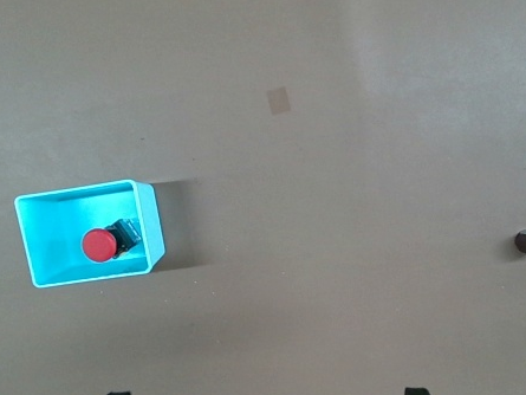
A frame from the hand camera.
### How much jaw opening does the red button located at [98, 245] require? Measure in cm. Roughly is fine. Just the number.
4

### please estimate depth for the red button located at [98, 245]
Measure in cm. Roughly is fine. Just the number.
51

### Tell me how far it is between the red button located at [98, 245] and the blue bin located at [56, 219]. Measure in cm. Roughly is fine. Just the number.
11

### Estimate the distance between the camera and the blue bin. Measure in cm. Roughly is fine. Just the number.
58

